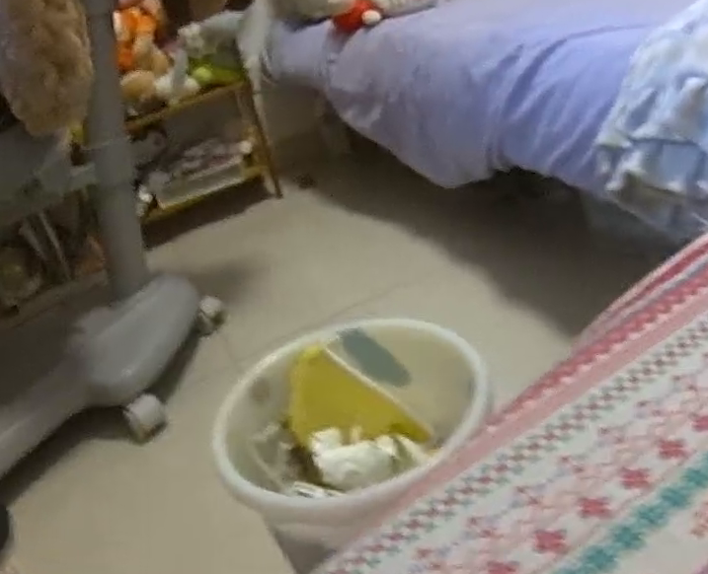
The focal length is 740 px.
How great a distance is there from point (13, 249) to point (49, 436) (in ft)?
2.178

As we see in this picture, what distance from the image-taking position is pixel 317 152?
2.043 metres

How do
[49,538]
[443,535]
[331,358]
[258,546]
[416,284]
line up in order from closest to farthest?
[443,535], [331,358], [258,546], [49,538], [416,284]

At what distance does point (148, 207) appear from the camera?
5.869 ft

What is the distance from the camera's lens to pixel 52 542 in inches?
36.03

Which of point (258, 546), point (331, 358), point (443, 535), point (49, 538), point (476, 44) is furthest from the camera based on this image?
point (476, 44)

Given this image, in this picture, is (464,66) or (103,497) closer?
(103,497)

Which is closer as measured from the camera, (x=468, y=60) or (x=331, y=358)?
(x=331, y=358)

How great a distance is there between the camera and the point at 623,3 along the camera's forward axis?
3.626ft

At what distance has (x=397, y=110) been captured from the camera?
1368 mm

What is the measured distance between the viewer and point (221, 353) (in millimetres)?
1236

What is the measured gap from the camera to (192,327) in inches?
52.97

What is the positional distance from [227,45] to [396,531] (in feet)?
5.205

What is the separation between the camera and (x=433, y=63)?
1212mm

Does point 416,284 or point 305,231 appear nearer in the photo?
point 416,284

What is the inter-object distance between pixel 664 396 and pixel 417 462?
17.2 centimetres

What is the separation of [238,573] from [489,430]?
50.0cm

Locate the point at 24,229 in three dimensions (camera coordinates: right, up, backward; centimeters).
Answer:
(-78.7, 16.0, -163.6)

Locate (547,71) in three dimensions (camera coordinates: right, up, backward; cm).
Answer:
(24.2, 28.9, -91.8)

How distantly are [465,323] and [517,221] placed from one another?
36.3 centimetres

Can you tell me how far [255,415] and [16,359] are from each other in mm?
870

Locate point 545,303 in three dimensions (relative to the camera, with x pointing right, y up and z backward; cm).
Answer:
(29.2, -2.2, -110.7)

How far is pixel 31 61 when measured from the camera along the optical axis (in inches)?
33.09
